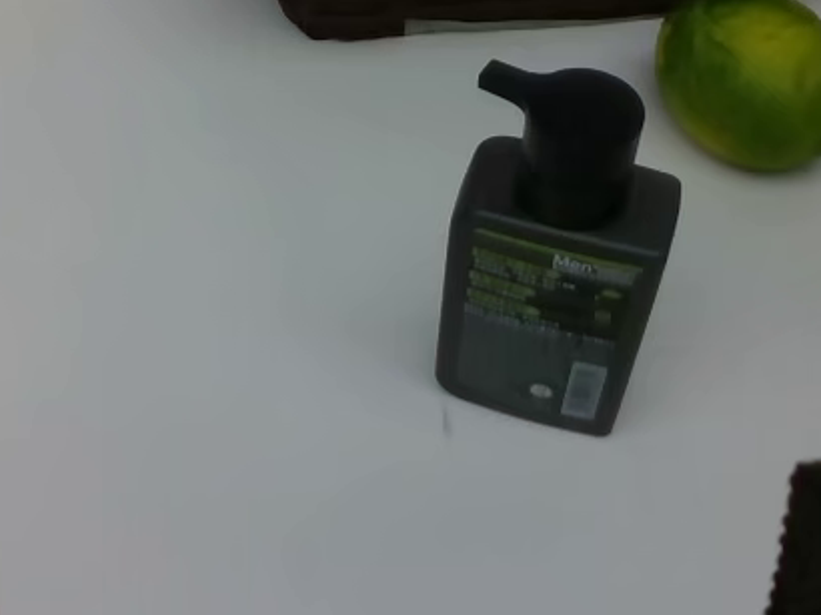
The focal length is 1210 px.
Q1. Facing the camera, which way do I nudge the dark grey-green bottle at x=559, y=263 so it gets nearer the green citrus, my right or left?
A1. left

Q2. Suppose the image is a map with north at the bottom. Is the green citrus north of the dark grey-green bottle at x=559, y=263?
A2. no

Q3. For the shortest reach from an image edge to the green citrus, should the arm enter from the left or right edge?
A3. right

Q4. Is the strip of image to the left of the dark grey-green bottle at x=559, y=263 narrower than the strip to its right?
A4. no

